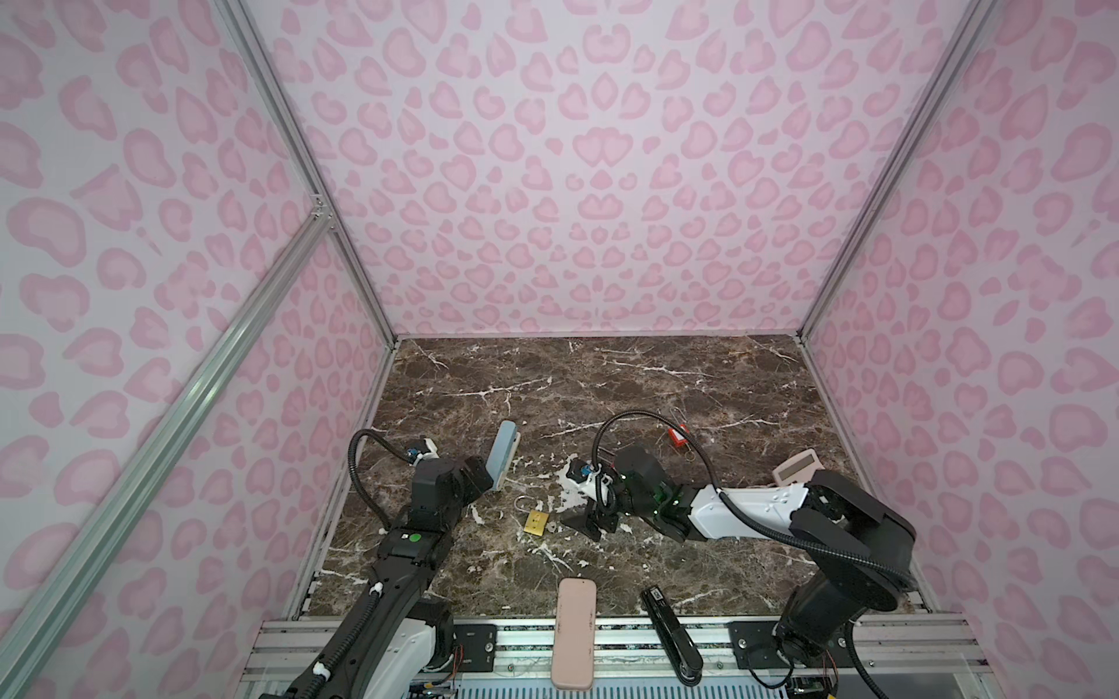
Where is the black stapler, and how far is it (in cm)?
(686, 659), 69.0 cm
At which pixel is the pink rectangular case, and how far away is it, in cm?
(574, 648), 72.4 cm
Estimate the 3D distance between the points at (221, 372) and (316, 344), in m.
0.300
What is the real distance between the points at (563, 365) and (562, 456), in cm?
27.2
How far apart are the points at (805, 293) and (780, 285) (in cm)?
8.0
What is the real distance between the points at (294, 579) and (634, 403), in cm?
81.2
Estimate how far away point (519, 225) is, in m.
1.018
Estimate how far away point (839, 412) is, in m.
1.116
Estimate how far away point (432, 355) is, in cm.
119.1
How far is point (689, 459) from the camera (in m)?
0.982
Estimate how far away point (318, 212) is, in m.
0.919
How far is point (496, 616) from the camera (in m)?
0.794
